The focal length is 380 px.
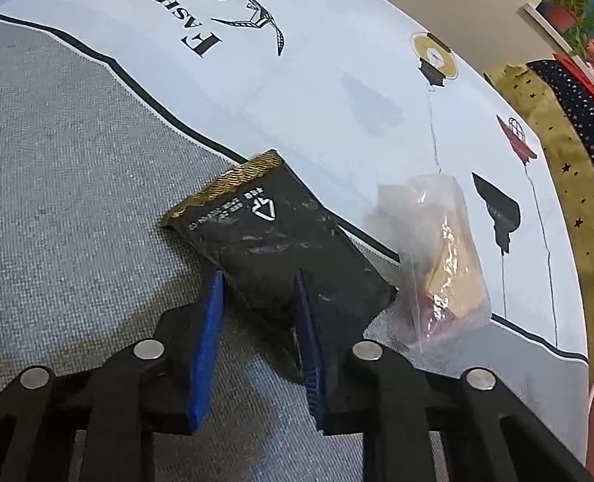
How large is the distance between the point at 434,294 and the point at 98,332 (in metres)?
0.128

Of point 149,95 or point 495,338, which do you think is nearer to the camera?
point 149,95

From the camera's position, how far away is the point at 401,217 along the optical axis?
19.4cm

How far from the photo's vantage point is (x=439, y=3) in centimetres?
113.4

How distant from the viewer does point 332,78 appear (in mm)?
238

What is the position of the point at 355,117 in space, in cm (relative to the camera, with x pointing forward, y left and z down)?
(22.6, -3.8, -7.6)

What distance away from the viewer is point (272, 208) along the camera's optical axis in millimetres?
145

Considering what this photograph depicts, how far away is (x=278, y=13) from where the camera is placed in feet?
0.832

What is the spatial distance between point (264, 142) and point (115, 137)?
6.9 centimetres

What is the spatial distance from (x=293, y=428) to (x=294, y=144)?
13.0 centimetres

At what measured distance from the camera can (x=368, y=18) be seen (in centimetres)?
32.1

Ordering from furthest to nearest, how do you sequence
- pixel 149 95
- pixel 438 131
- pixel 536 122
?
pixel 536 122 → pixel 438 131 → pixel 149 95

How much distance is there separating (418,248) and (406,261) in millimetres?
21

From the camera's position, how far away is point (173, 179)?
13.7 cm

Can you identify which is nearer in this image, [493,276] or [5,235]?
[5,235]

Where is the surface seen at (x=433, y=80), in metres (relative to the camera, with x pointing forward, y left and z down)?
(0.329, -0.136, -0.150)

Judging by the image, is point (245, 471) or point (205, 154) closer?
point (245, 471)

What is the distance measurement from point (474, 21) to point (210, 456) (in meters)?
1.544

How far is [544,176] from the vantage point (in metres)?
0.358

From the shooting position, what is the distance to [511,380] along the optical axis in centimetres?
17.9

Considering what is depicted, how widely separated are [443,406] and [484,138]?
0.316m

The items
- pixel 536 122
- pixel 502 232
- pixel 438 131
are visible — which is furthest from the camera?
pixel 536 122

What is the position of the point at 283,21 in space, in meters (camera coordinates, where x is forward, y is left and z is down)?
(0.248, 0.008, -0.162)
